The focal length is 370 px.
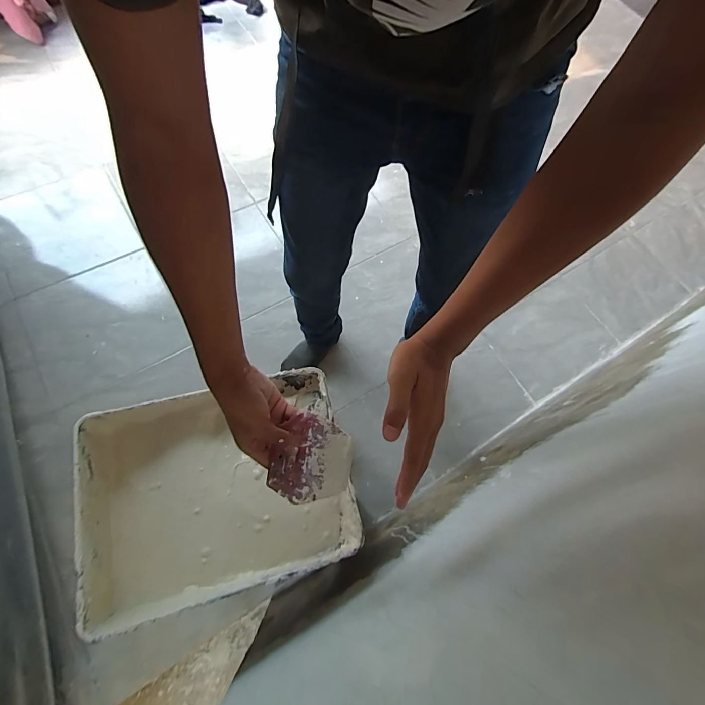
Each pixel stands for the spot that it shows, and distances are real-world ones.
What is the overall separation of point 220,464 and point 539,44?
0.649 m

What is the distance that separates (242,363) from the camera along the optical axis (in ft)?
1.365

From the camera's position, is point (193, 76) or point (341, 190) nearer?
point (193, 76)

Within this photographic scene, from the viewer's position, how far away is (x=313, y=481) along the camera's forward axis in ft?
1.362

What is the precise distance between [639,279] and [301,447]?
4.775 feet

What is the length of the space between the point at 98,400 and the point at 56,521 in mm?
294

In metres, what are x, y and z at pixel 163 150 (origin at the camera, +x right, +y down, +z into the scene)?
(-0.155, -0.165, 0.295)

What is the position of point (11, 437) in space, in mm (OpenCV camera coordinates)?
(-822, 203, 903)

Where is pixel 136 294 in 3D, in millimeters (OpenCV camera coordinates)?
(-674, -184, 1142)

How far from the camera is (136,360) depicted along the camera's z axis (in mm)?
1063

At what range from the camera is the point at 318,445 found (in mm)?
424

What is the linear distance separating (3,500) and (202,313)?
75.8cm

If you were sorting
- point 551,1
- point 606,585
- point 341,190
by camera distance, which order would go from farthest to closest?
point 341,190
point 551,1
point 606,585

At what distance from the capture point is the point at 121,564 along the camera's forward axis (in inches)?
20.48

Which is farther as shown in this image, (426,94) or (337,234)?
(337,234)

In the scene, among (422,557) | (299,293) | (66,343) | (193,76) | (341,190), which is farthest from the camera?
(66,343)

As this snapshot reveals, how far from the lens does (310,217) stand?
0.586m

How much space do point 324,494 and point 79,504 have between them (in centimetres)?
33.1

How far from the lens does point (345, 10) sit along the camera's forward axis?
1.168ft

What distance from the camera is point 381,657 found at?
333mm

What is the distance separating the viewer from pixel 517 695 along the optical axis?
0.654 ft

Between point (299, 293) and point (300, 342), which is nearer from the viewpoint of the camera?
point (299, 293)

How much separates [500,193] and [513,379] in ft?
2.535
